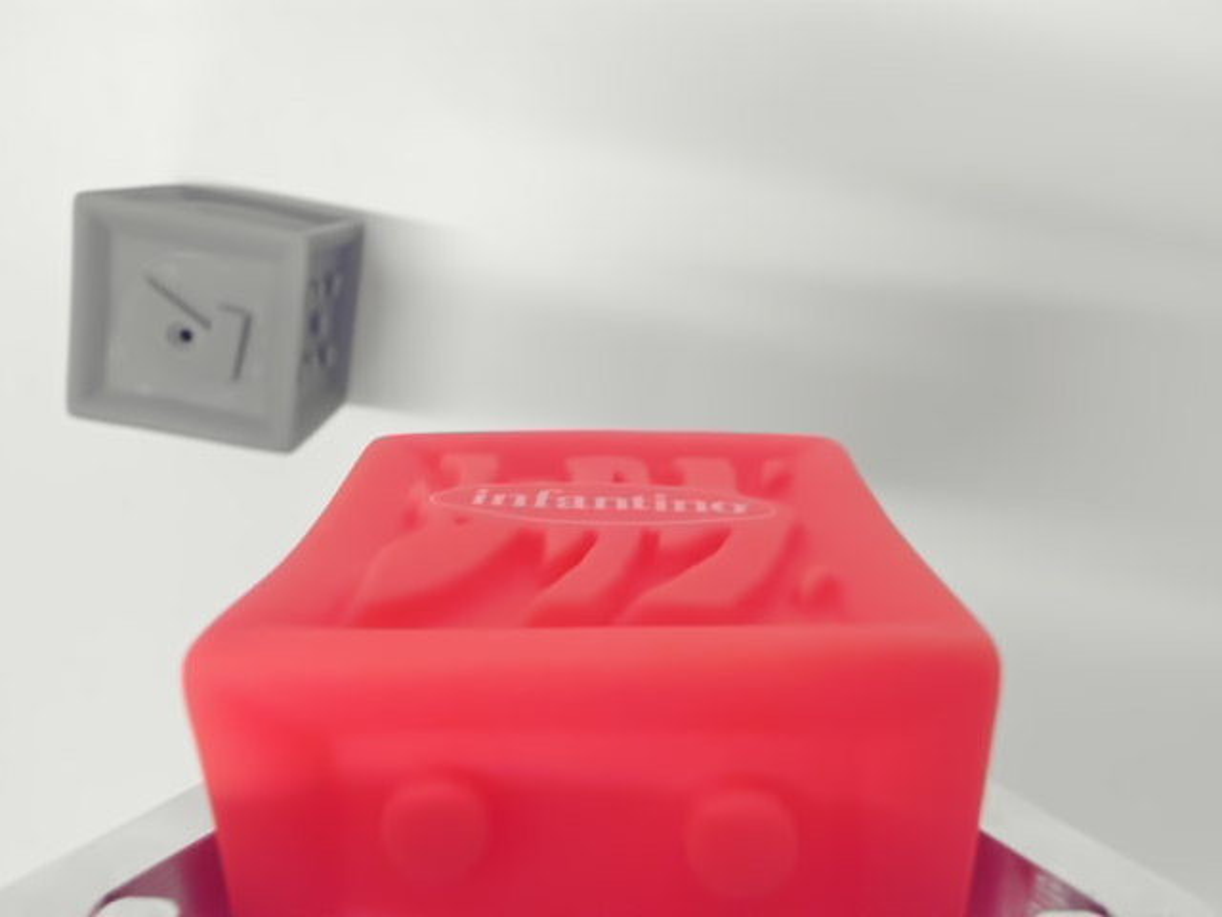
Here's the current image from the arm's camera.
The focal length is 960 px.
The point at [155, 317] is 48 mm above the tabletop.
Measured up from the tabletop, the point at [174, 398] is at 49 mm.
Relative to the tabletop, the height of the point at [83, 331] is 50 mm.
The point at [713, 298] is 0 mm above the tabletop.
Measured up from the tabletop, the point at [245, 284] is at 48 mm.
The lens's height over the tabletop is 279 mm.
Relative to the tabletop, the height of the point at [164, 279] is 48 mm.
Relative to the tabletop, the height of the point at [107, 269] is 49 mm.
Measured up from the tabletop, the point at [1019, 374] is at 0 mm.
